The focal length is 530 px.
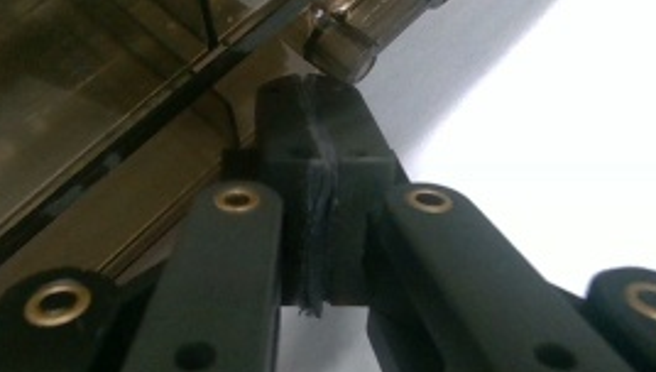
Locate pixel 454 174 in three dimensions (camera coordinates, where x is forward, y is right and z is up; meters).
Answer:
(0.110, 0.025, 0.002)

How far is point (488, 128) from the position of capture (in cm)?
11.4

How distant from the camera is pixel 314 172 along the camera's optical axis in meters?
0.075

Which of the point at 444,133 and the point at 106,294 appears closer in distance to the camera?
the point at 106,294

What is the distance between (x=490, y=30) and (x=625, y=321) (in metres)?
0.082

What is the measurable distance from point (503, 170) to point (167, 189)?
66mm

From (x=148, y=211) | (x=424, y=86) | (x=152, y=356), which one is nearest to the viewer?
(x=152, y=356)

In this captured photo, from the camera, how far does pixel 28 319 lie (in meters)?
0.052

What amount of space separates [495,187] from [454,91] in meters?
0.023

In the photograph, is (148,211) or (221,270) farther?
(148,211)

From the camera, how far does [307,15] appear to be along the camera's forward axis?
9.4cm

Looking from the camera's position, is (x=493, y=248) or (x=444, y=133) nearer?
(x=493, y=248)

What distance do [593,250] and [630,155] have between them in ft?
0.075

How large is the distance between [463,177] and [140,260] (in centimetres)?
6.5

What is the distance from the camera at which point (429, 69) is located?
0.388 feet

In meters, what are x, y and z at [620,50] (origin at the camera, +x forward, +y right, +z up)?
(0.123, 0.064, 0.030)

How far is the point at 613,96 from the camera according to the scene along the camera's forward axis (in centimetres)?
11.9

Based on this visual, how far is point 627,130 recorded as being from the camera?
116 millimetres

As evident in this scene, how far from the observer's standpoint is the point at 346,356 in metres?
0.096

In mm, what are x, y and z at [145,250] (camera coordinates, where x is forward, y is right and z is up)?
(96, -34, -12)

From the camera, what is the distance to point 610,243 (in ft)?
0.351

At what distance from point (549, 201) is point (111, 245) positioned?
0.084 meters

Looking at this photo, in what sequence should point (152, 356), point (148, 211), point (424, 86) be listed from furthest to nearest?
point (424, 86) → point (148, 211) → point (152, 356)
